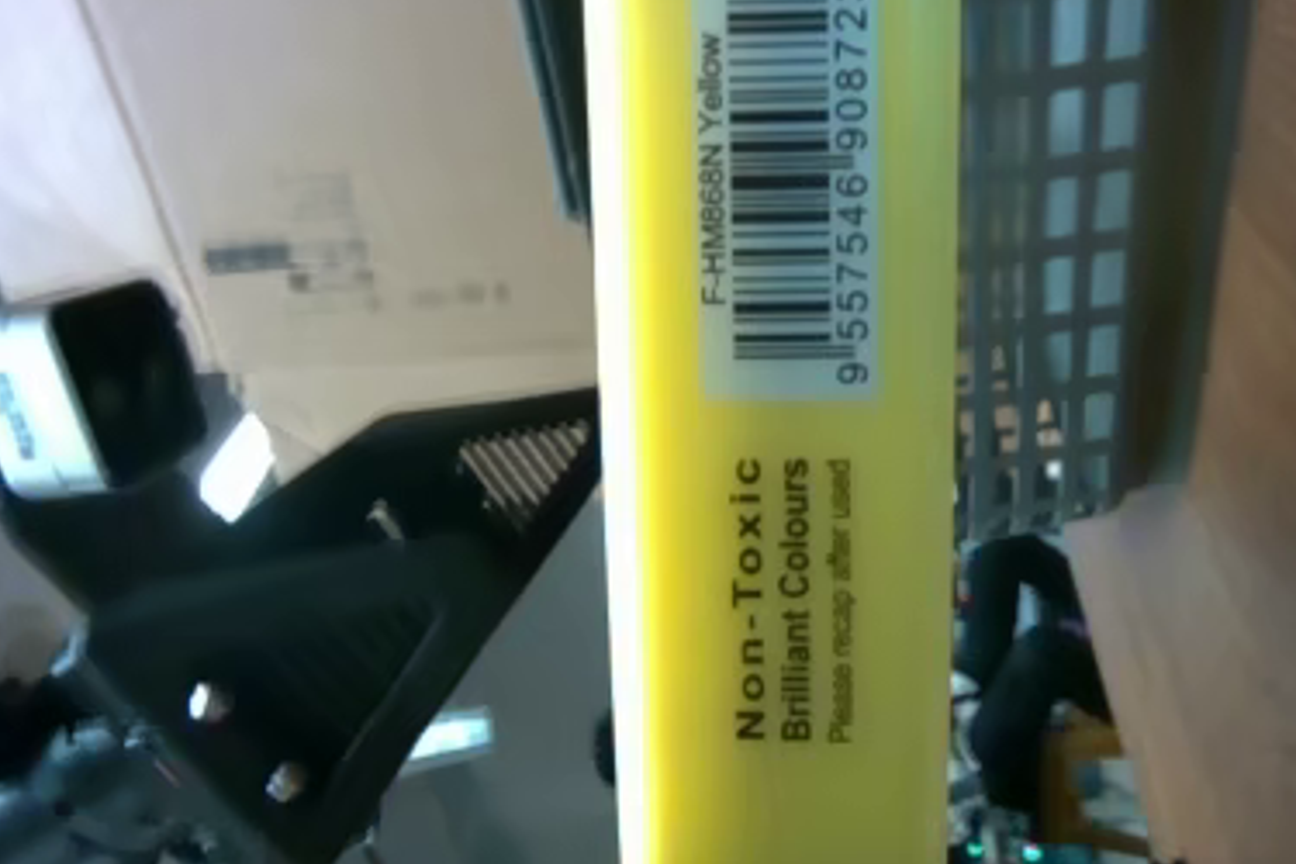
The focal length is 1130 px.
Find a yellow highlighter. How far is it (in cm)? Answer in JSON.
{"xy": [772, 36], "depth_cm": 7.3}
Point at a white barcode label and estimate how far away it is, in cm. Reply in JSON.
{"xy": [820, 219], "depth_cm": 7.5}
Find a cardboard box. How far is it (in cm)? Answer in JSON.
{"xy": [229, 101], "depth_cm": 78.0}
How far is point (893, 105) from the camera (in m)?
0.07
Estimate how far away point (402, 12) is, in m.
0.75
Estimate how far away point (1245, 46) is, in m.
0.46
